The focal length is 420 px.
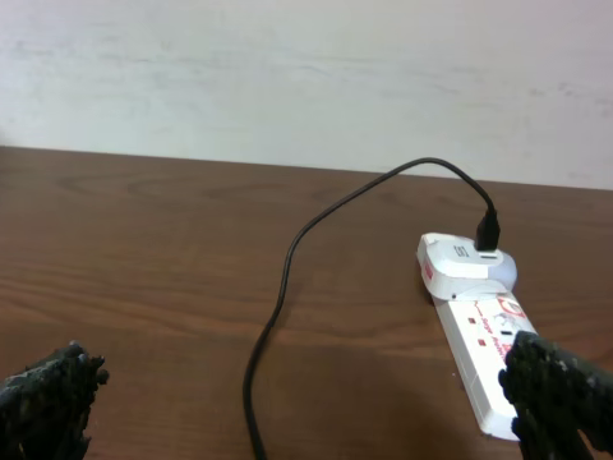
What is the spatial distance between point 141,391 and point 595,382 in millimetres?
271

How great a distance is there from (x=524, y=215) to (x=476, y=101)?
163mm

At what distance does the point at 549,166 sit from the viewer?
60.6 cm

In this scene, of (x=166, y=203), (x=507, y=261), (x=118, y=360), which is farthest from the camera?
(x=166, y=203)

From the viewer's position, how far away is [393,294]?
380 millimetres

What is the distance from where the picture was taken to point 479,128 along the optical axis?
581mm

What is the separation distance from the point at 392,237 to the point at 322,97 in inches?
8.84

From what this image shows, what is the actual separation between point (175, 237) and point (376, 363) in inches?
9.70

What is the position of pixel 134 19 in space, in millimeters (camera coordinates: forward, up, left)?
(514, 268, 219)

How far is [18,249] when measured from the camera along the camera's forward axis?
15.64 inches

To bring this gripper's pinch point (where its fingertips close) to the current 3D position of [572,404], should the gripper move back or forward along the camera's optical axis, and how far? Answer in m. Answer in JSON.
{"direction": "back", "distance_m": 0.020}

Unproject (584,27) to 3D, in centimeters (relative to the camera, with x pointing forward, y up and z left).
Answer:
(51.3, 24.6, -33.7)

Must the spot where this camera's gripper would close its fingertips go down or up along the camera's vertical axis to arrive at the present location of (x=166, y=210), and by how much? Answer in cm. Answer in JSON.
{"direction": "up", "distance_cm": 5.8}

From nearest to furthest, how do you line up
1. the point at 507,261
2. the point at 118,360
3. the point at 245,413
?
1. the point at 245,413
2. the point at 118,360
3. the point at 507,261

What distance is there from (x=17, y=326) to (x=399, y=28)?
51.5 cm

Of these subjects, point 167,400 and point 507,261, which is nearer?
point 167,400

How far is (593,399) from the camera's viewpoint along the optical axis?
71 millimetres

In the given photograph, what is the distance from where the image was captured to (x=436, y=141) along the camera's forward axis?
0.592 m

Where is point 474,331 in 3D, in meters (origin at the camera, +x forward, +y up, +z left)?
(0.309, -0.074, -0.123)

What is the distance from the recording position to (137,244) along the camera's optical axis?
0.417m

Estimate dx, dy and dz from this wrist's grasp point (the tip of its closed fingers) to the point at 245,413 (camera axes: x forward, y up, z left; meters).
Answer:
(0.171, -0.084, 0.035)

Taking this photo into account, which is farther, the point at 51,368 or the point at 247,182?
the point at 247,182

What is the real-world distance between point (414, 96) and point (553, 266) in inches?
10.74

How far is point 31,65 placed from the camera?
0.547 meters

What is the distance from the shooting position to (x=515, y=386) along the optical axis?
0.093 m

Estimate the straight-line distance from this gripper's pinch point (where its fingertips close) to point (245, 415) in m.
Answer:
0.193

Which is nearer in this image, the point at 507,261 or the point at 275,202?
the point at 507,261
